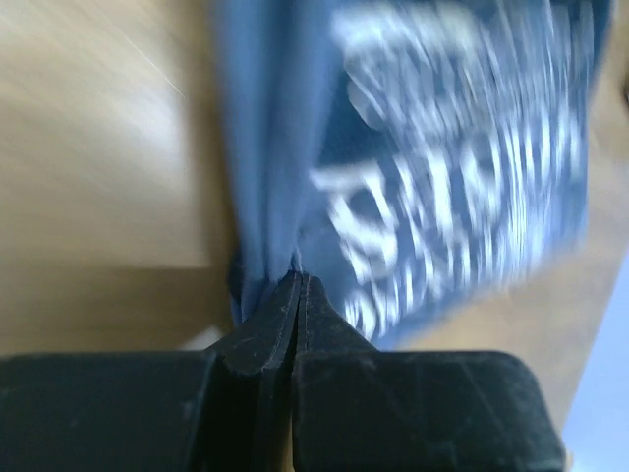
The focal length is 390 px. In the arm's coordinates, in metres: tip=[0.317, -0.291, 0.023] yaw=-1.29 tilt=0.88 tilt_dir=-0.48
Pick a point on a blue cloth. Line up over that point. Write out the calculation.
Blue cloth: pixel (407, 137)
Going straight down, the gripper lands at: (294, 279)
Error right in the image ≈ 0.058 m
Error up in the image ≈ 0.053 m
Image right, in the arm's axes = (cos(yaw), sin(yaw)) = (cos(-1.29), sin(-1.29)) = (0.277, -0.961)
Image up, in the arm's axes = (-sin(yaw), cos(yaw)) = (0.961, 0.277)
Move = error right × image right + error up × image up = 0.058 × (0.277, -0.961) + 0.053 × (0.961, 0.277) = (0.067, -0.041) m
New position = tip + move = (0.317, -0.291) + (0.067, -0.041) = (0.384, -0.332) m
Distance to move = √(0.067² + (-0.041)²) = 0.079 m
Lined up to begin with (within 0.02 m)? 0.079 ≥ 0.02, so no
